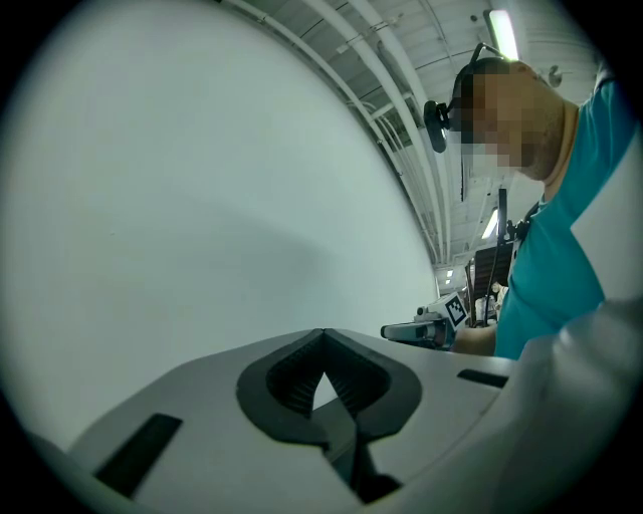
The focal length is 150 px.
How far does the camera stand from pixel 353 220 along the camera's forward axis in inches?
16.48

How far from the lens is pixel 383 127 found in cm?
95.9

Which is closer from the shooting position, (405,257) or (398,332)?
(398,332)

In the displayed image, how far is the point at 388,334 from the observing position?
0.25m

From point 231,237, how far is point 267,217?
0.06 meters

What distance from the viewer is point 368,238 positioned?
475 millimetres

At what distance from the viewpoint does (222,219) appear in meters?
0.16

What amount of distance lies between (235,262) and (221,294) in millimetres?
40

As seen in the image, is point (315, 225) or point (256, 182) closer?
point (256, 182)

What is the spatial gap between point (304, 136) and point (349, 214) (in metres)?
0.24

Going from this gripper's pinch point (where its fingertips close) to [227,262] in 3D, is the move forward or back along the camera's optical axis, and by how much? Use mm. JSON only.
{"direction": "forward", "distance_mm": 47}

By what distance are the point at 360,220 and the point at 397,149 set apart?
121.9 cm

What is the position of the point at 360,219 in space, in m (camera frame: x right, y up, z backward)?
(0.122, 0.117, -0.460)

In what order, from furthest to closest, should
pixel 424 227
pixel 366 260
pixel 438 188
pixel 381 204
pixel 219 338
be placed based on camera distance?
pixel 424 227
pixel 438 188
pixel 381 204
pixel 366 260
pixel 219 338

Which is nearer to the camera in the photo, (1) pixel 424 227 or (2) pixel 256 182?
(2) pixel 256 182

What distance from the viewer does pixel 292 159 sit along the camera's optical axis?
275 millimetres

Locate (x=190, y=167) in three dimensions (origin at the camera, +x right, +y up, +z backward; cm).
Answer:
(-15.7, 10.8, -13.2)

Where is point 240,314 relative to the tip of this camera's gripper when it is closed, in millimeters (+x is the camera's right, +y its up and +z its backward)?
(-100, -13, -45)

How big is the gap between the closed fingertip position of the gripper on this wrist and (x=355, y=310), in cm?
24.9

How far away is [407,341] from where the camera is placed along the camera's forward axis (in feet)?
0.79

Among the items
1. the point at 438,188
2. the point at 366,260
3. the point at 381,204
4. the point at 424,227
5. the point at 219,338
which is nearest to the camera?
the point at 219,338

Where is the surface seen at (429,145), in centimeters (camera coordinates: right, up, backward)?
(95.9, 99.1, -99.5)

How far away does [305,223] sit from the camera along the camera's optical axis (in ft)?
0.88

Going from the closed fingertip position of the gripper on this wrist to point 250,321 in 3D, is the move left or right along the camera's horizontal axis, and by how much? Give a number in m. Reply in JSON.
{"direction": "left", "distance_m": 0.092}

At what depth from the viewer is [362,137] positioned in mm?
810

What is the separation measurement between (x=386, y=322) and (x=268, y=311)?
43.9cm

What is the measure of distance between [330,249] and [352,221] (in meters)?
0.15
